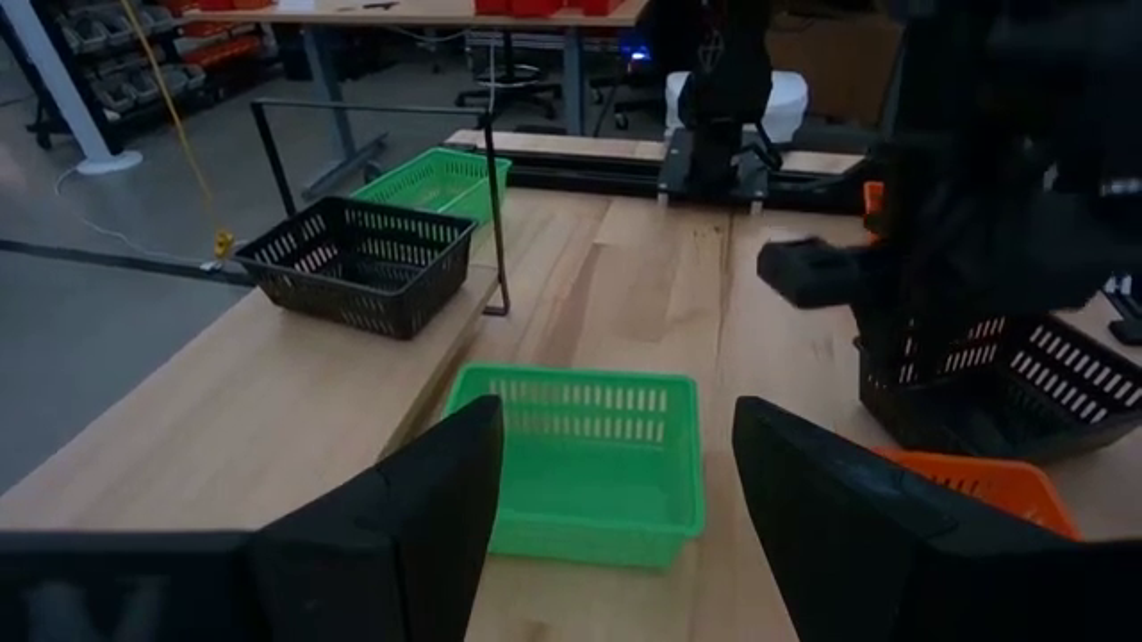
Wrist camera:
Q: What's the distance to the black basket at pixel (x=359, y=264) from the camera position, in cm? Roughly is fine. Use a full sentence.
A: The camera is separated from the black basket at pixel (x=359, y=264) by 50 cm.
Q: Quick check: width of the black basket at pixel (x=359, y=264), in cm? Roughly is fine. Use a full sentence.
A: The black basket at pixel (x=359, y=264) has a width of 16 cm.
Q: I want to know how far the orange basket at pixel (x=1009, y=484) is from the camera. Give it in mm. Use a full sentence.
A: The z-distance from the camera to the orange basket at pixel (x=1009, y=484) is 306 mm.
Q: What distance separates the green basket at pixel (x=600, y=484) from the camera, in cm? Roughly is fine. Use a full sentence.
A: The distance between the lens and the green basket at pixel (x=600, y=484) is 37 cm.
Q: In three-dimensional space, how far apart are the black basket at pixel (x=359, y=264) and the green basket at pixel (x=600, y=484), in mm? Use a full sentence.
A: The green basket at pixel (x=600, y=484) lies at a distance from the black basket at pixel (x=359, y=264) of about 289 mm.
